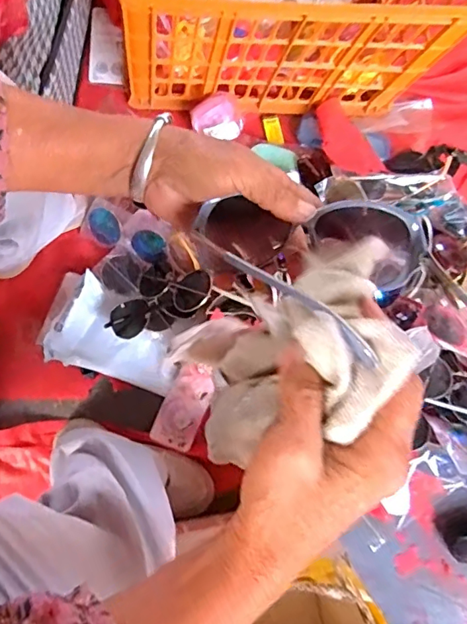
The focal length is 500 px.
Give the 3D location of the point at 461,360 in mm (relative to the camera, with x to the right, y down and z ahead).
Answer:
(326, 60, 801)

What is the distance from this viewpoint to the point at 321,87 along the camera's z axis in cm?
75.7

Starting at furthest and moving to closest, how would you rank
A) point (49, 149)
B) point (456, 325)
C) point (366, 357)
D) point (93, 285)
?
1. point (456, 325)
2. point (93, 285)
3. point (49, 149)
4. point (366, 357)

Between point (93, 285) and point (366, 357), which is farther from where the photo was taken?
point (93, 285)

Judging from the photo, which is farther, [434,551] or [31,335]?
[434,551]

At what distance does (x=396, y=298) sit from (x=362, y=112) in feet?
1.109

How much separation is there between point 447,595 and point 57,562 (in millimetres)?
633

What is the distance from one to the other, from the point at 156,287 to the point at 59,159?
15.82 inches

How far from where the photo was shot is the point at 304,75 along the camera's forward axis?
0.740 m

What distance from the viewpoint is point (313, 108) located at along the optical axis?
0.814 meters

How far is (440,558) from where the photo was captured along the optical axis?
2.663 feet

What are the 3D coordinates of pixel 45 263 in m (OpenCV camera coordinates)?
(-0.296, -0.077, 0.746)

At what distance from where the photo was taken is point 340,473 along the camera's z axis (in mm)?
247

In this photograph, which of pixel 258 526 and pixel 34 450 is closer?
pixel 258 526

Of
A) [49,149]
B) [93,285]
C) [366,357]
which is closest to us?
[366,357]

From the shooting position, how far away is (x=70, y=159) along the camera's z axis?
11.61 inches

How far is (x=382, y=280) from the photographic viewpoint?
0.329 m

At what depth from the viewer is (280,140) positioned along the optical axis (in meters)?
0.825

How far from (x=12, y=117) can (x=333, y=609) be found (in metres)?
0.790

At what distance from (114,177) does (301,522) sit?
0.217m

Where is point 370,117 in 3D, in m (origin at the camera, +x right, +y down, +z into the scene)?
(0.232, -0.337, 0.848)

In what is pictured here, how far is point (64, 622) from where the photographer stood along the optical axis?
279 mm

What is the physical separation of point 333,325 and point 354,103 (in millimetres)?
703
